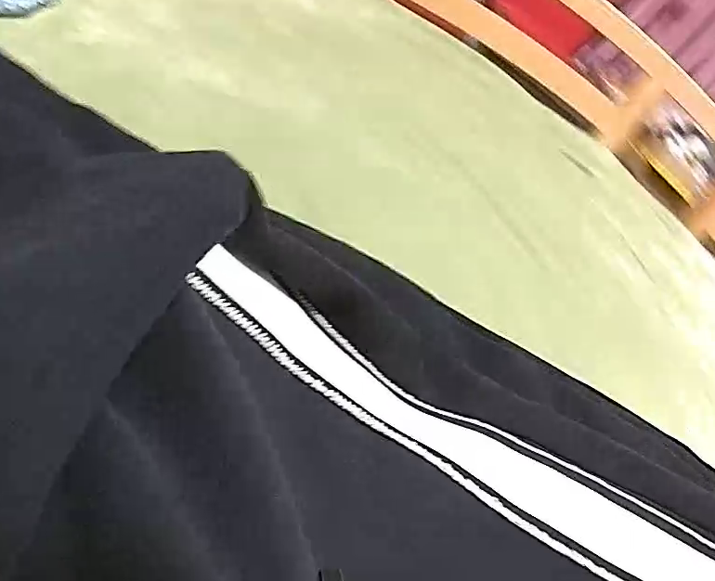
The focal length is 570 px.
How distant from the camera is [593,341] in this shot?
0.423m

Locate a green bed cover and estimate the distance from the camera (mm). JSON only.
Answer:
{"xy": [424, 103], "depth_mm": 603}

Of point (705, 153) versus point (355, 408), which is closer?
point (355, 408)

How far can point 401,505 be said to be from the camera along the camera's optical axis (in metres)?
0.161

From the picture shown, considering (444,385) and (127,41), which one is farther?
(127,41)

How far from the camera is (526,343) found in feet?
1.160

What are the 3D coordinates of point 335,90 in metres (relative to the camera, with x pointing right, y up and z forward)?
(-0.014, 0.183, 0.497)

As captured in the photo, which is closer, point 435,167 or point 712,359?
point 435,167

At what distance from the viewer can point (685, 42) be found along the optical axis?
2.017 meters

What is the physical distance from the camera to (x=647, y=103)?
0.942m

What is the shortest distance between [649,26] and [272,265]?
2499 mm

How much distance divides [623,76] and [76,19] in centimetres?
229.4

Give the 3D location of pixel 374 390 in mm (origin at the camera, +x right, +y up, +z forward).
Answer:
(6, -33, 191)

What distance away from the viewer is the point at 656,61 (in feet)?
2.907

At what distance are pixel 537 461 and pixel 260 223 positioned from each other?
0.453 ft

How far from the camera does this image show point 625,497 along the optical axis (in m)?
0.225

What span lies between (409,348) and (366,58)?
1.674 ft

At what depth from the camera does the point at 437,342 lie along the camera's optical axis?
22.6 cm
